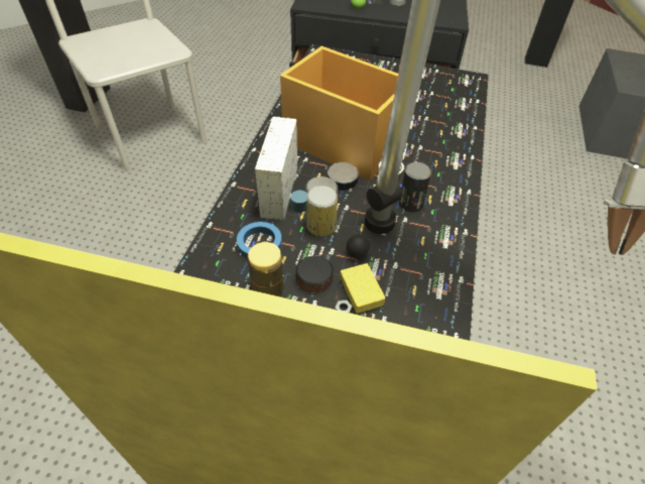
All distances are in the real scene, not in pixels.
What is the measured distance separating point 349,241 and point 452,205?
1.123 feet

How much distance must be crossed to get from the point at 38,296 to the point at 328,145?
2.984 ft

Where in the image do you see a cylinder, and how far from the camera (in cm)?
[298, 201], 123.4 cm

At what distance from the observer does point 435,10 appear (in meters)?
0.794

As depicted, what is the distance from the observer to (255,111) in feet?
8.530

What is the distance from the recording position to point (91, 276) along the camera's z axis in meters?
0.510

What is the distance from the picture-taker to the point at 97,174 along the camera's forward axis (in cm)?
223.6

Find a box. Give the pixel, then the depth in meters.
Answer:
(277, 168), 1.121 meters

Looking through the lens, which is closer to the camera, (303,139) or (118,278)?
(118,278)

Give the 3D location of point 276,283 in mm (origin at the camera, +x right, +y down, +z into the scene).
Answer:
(-98, 90, 1036)

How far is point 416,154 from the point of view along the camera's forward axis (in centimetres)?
142.8

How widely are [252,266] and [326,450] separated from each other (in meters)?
0.409

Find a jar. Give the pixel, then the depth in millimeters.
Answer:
(266, 269), 990 millimeters

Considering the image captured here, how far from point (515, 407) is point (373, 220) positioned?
750 mm

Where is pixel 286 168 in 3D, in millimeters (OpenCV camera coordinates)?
(-87, -180, 1187)

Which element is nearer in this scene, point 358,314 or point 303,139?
point 358,314

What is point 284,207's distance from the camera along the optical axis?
1.222 m

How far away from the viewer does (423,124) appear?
5.022 ft

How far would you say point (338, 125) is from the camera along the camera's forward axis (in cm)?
128.0

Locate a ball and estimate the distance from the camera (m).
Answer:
[358, 246], 1.119 m
